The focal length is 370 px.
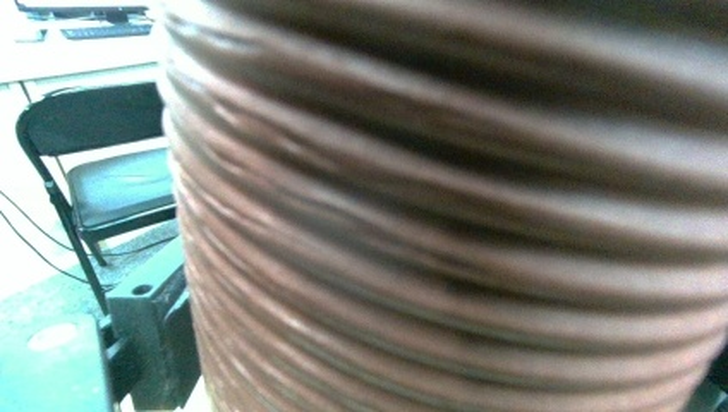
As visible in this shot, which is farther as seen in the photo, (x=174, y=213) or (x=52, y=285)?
(x=52, y=285)

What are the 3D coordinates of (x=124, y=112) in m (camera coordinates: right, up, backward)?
(-0.560, 0.220, -0.864)

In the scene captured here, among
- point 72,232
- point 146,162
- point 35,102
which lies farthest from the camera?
point 146,162

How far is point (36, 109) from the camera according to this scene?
2.474ft

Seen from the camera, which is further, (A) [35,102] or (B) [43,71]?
(B) [43,71]

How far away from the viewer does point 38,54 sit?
110.5 centimetres

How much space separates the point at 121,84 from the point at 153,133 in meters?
0.163

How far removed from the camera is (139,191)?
3.499 ft

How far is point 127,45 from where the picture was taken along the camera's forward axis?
49.87 inches

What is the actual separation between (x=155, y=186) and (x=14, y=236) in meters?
0.588

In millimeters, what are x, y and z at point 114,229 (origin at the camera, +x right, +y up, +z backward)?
(-658, -60, -974)

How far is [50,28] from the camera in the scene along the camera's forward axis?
1296 mm

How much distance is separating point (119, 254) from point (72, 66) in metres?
0.692

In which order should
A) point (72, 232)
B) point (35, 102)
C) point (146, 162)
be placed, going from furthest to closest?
1. point (146, 162)
2. point (72, 232)
3. point (35, 102)

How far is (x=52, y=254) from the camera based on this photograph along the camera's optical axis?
133.6 cm

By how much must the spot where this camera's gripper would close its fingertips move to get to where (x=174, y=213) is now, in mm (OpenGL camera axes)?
(-552, -14, -946)

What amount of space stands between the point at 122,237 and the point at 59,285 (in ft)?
0.913

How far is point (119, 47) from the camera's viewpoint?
4.094 ft

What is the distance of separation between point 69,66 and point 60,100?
0.520 m

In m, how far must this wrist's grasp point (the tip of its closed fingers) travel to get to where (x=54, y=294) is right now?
1.599

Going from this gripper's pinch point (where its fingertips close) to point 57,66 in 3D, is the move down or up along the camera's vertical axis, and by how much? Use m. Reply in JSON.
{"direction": "up", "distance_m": 0.434}

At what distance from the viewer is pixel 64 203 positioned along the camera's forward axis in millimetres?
964

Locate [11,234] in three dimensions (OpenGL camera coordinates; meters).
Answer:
(-1.166, -0.092, -1.223)

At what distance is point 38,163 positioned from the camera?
857 mm

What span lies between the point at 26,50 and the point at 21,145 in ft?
1.749

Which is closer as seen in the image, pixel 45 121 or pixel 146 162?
pixel 45 121
